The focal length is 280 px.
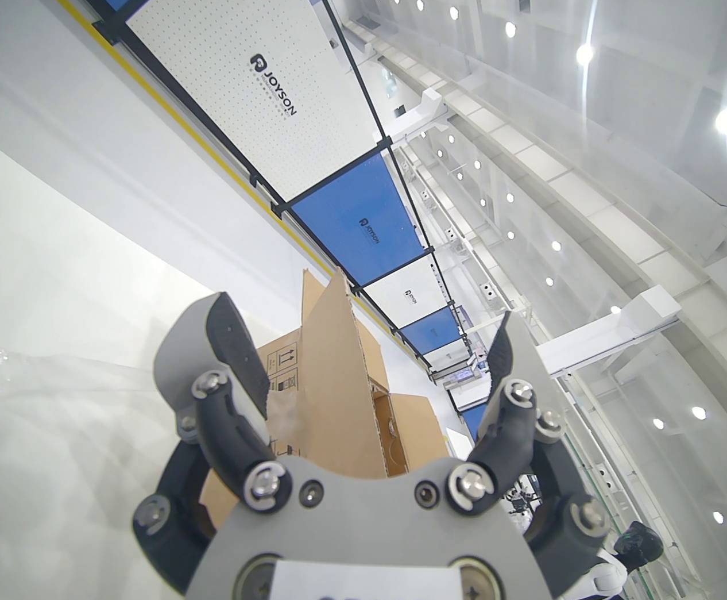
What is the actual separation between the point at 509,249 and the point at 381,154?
26.047ft

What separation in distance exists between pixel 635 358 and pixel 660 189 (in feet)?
13.496

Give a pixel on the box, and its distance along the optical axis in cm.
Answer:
(340, 365), 24.4 cm

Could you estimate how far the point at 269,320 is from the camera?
5.340 feet

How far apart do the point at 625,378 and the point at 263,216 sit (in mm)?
9582

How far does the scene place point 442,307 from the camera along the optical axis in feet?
14.122

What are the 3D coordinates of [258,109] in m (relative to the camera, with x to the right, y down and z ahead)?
(-0.729, -1.311, 1.849)

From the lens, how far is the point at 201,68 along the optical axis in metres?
1.610

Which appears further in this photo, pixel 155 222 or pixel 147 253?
pixel 155 222

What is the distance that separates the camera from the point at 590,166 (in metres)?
6.028

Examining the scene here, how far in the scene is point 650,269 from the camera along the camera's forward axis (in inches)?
208.12

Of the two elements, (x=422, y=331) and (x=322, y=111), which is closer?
(x=322, y=111)

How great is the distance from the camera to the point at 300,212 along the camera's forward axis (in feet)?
8.298

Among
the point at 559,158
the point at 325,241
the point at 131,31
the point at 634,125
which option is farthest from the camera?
the point at 559,158

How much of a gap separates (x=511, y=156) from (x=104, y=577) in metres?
9.154

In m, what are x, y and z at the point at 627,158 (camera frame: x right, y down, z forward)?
(5.377, -2.894, 5.070)

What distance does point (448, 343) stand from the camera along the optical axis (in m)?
5.384

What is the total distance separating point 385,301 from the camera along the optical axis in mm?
3878
